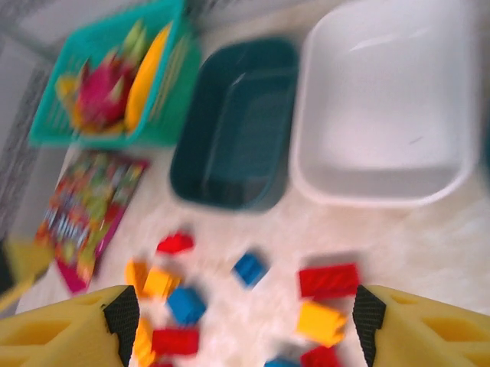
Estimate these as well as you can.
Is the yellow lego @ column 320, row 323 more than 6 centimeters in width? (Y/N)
N
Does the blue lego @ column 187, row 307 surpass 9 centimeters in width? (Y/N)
N
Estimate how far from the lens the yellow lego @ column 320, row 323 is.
In this image, the depth of the yellow lego @ column 320, row 323 is roughly 30.0 centimeters.
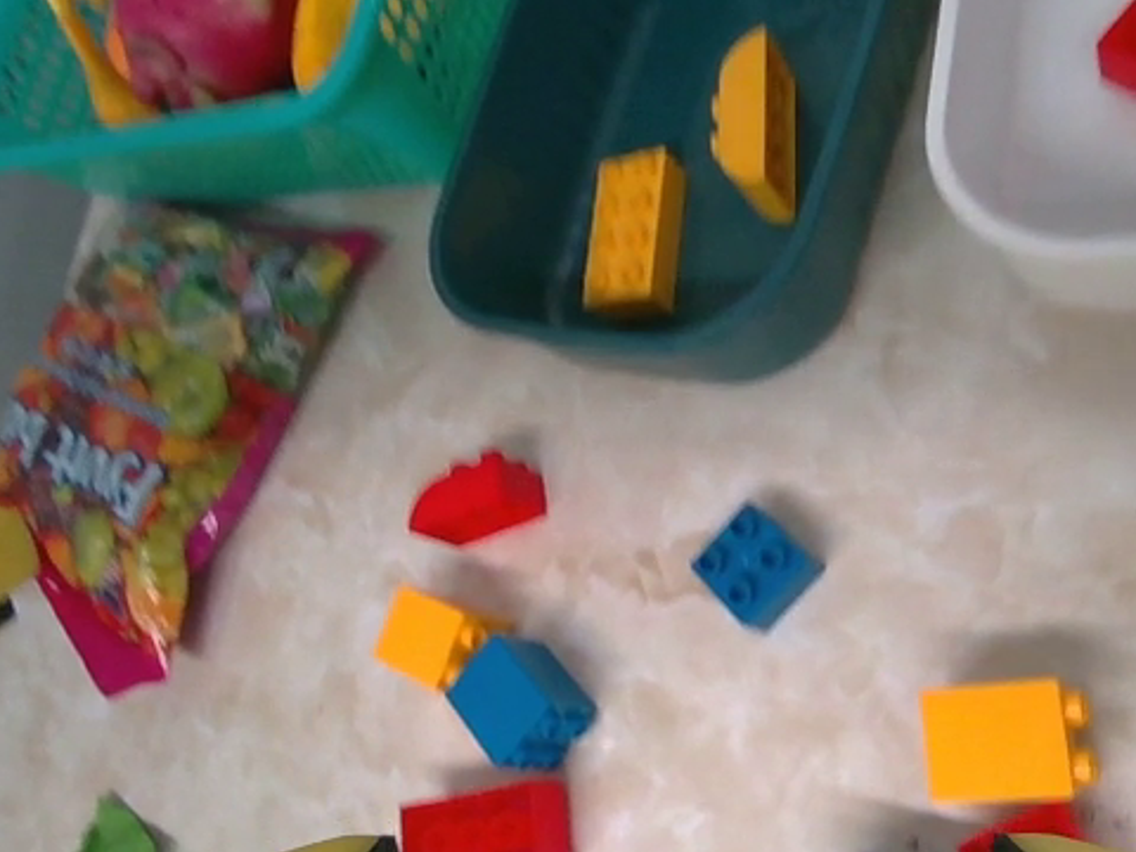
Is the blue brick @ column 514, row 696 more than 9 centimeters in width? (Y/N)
N
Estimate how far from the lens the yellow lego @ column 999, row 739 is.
In this image, the depth of the yellow lego @ column 999, row 739 is roughly 25.4 centimeters.
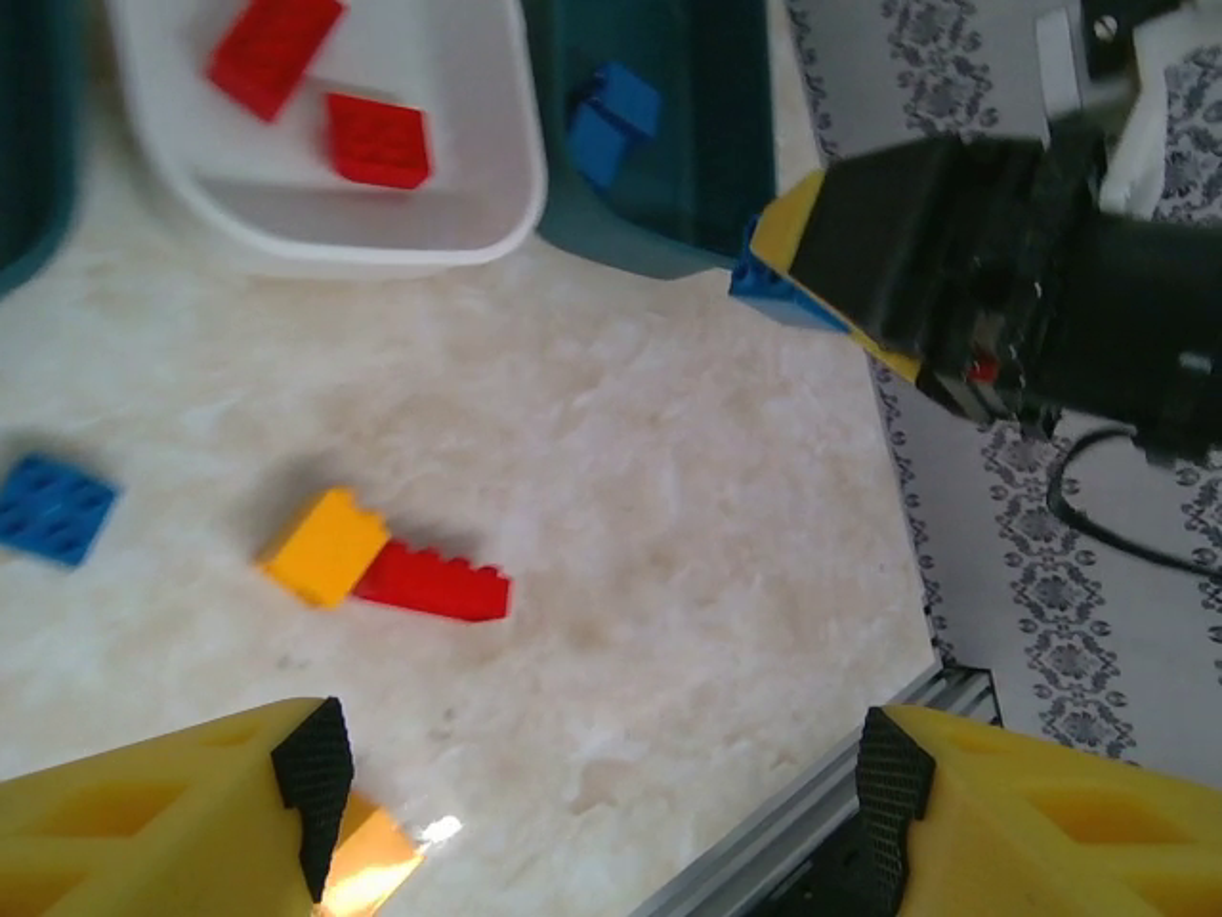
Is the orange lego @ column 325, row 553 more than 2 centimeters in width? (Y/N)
Y
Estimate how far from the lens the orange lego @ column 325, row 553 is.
In this image, the depth of the orange lego @ column 325, row 553 is roughly 29.6 centimeters.
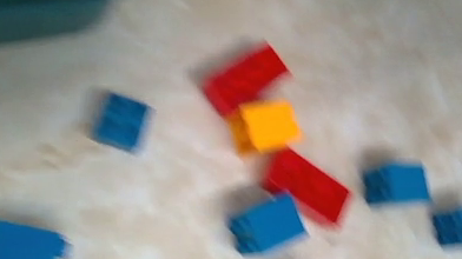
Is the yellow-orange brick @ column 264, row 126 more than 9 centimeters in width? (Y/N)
N
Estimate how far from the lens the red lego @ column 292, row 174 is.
In this image, the depth of the red lego @ column 292, row 174 is roughly 34.5 centimeters.
